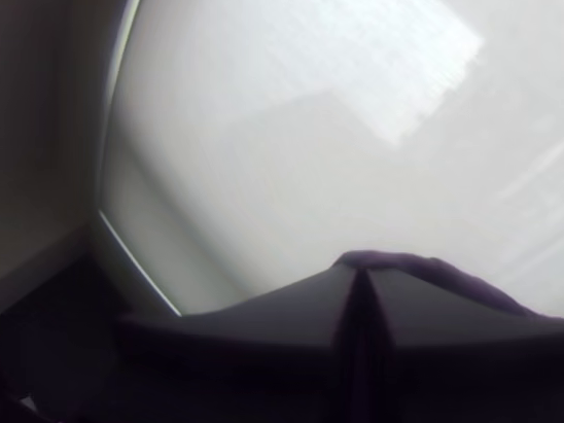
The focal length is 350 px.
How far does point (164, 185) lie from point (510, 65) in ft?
2.690

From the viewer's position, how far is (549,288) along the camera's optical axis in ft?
1.445

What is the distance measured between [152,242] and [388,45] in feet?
2.972

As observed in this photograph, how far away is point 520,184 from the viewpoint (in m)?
0.415

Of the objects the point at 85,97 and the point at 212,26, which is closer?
the point at 212,26

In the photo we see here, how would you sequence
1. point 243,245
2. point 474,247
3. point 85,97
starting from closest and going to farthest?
point 474,247, point 243,245, point 85,97

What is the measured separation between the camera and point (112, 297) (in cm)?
164.3

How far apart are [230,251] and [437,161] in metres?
0.538

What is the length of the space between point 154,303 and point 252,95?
38.61 inches

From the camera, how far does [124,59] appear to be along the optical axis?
2.666 ft

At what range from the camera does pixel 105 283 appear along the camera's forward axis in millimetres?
1610

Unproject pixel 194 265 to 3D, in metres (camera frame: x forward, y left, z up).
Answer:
(0.975, 0.252, -0.152)

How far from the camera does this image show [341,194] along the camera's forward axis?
597 millimetres

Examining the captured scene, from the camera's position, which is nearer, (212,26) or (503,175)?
(503,175)

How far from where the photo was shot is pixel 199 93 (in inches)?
27.26

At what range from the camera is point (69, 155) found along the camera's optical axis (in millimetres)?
1259

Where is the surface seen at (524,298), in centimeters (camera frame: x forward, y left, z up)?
(47.5, -39.0, -15.9)

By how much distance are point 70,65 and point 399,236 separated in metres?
1.165

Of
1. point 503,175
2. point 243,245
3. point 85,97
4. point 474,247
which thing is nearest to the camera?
point 503,175

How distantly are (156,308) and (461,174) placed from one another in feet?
3.974

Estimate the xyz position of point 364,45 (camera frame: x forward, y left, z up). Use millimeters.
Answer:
(462, -113, 240)

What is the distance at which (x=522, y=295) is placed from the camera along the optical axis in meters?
0.476

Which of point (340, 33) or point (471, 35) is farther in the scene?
point (340, 33)
